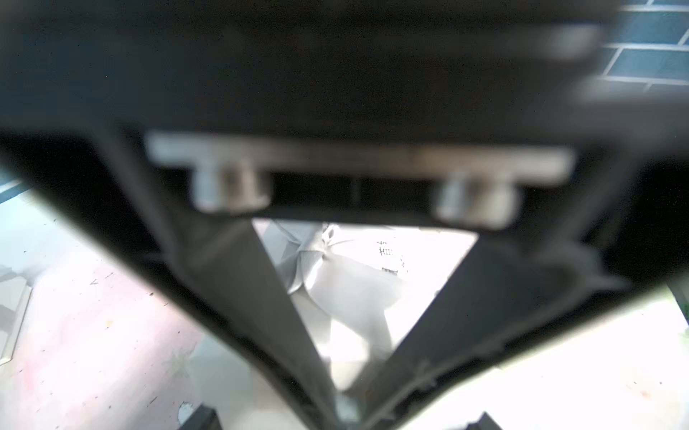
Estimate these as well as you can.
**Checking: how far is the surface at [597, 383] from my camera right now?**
15.4 cm

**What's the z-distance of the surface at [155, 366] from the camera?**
16.5 cm

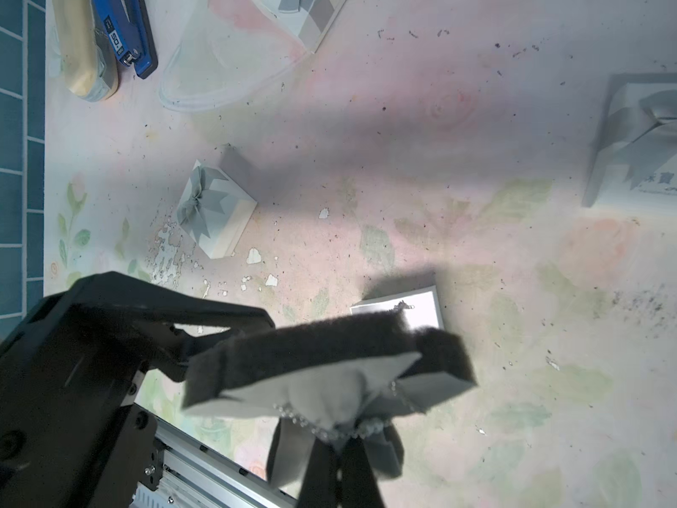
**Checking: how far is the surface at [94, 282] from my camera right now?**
10.9 cm

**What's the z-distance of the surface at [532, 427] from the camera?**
23.1 cm

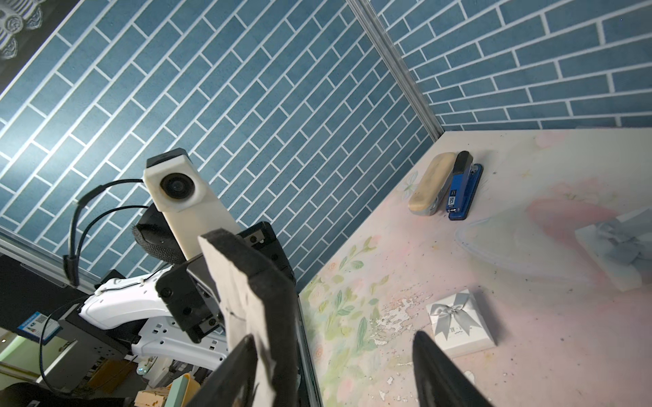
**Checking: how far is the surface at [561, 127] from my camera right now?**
47.6 cm

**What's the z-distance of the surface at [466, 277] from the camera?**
41.1 cm

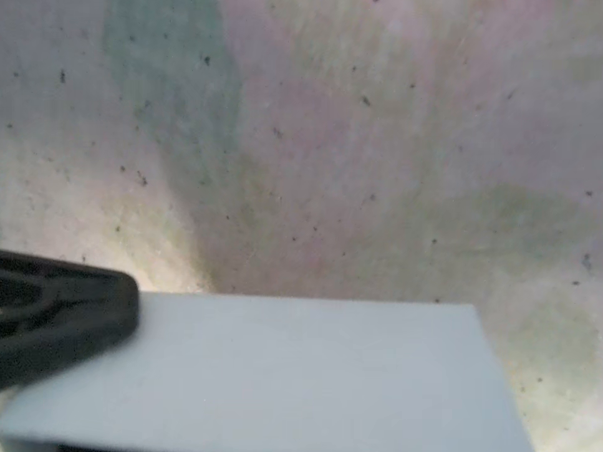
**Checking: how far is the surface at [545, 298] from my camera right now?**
11.0 cm

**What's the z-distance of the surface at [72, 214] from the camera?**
11.4 cm

